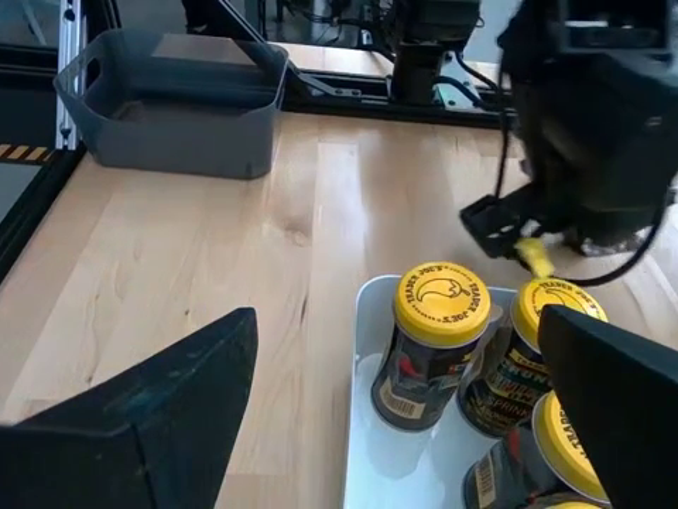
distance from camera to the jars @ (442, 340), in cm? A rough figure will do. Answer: 22 cm.
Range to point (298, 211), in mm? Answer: 438 mm.
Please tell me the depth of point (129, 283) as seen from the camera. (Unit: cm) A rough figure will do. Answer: 36 cm.
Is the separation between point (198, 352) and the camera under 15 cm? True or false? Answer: True.
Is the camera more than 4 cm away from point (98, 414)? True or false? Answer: True.
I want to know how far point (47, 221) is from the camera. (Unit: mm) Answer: 402 mm.
